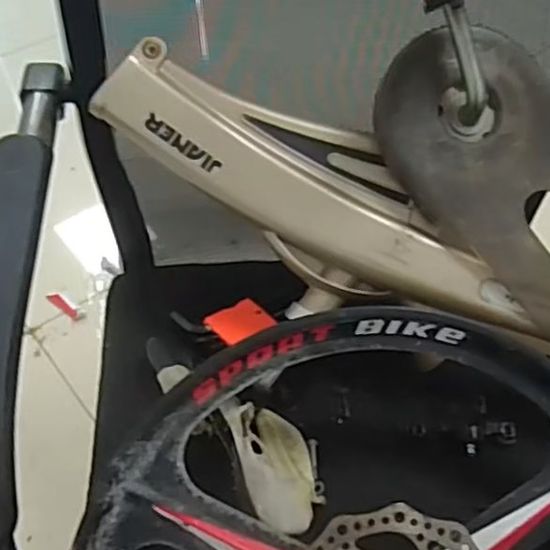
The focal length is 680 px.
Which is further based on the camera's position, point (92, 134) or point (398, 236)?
point (92, 134)

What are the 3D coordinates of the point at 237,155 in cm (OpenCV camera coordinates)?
(-2.8, -9.2, 53.2)

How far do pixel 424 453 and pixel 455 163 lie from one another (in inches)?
9.56

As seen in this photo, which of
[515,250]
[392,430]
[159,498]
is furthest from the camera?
[392,430]

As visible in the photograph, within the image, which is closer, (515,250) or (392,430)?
(515,250)

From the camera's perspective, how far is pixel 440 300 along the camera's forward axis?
0.523m

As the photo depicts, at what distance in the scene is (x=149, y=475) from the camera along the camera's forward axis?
0.455m

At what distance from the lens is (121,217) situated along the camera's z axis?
68.5cm

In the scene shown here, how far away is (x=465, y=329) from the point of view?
0.470 meters

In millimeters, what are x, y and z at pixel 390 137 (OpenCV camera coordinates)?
(91, -107, 525)

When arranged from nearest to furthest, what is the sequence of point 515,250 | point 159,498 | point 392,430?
1. point 159,498
2. point 515,250
3. point 392,430

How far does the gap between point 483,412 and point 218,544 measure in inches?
9.47

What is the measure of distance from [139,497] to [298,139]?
291 mm

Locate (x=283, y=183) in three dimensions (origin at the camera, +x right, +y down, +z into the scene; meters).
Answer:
(0.008, -0.071, 0.532)

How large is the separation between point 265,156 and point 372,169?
8.5 cm

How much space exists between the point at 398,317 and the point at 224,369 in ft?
0.409

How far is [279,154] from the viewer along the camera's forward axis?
0.534m

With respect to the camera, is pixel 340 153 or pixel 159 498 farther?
pixel 340 153

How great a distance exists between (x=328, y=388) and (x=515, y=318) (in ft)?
0.561

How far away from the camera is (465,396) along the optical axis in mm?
551

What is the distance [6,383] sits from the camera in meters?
0.382

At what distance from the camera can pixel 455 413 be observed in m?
0.556

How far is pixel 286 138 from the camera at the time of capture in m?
0.542
